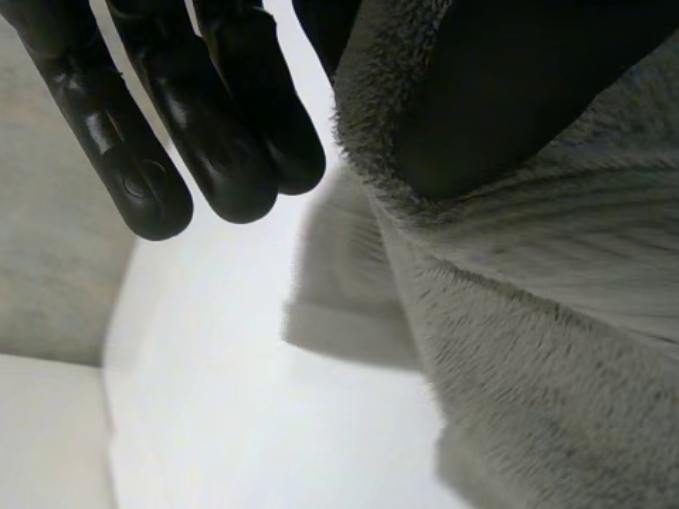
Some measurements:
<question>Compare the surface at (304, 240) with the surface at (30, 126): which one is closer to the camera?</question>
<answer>the surface at (304, 240)</answer>
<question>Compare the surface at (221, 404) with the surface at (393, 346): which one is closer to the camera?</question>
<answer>the surface at (393, 346)</answer>
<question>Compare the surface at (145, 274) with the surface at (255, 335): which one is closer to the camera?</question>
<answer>the surface at (255, 335)</answer>
